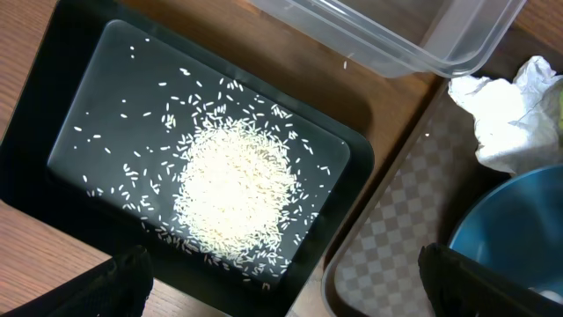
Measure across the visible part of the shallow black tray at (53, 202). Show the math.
Physical size ≈ 27.5 cm
Edges: (22, 90), (322, 253)
Size in the image = √((322 - 22)² + (253 - 90)²) = 341 px
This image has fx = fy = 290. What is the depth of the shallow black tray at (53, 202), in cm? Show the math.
Distance from the camera = focal length × physical size / size in the image = 290 × 27.5 / 341 = 23.4 cm
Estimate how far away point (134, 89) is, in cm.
25.5
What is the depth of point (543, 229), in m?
0.265
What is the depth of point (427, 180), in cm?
26.5
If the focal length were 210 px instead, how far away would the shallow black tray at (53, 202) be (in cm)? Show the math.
Distance from the camera = focal length × physical size / size in the image = 210 × 27.5 / 341 = 16.9 cm
